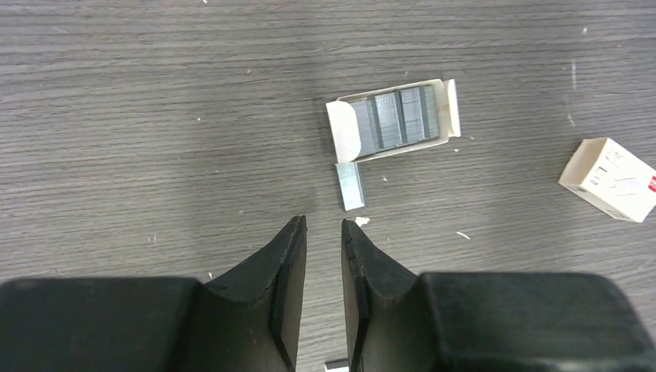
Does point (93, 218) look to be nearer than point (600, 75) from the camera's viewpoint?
Yes

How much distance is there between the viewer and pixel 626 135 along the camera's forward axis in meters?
0.209

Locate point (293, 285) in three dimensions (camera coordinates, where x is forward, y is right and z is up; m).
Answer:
(0.094, -0.010, -0.027)

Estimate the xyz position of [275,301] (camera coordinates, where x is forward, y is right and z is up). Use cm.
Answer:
(6.4, -1.0, -2.2)

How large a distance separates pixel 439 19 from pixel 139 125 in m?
0.158

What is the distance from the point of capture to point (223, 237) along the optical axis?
6.69 inches

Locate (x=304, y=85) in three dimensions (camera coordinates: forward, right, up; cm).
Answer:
(16.5, -1.2, 5.1)

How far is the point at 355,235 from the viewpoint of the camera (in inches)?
4.77

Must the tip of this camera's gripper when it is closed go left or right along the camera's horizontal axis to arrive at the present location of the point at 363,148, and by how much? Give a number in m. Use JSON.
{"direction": "right", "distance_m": 0.019}

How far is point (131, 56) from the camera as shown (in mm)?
148

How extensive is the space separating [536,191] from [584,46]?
3.46 inches

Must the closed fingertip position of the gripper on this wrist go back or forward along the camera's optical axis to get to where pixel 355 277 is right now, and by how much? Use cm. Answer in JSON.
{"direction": "back", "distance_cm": 6.6}

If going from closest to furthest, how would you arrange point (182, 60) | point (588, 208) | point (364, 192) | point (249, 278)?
point (249, 278) → point (182, 60) → point (364, 192) → point (588, 208)

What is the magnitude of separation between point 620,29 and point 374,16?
0.501 ft

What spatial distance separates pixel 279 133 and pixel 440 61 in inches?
3.69

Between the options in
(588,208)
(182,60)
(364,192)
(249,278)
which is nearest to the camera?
(249,278)

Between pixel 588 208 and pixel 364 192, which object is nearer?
pixel 364 192

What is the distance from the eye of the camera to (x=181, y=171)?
161mm

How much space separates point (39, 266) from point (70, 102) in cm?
7.8

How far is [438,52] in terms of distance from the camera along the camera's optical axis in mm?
176

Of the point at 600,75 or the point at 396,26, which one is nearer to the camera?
the point at 396,26

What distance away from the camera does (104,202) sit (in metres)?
0.156

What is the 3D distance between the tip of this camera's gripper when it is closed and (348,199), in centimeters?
3.3

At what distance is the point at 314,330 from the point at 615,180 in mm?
194

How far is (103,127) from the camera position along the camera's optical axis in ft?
0.495

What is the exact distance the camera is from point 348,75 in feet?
0.553

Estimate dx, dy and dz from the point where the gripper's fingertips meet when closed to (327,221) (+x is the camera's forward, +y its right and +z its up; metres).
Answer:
(0.030, 0.002, 0.000)
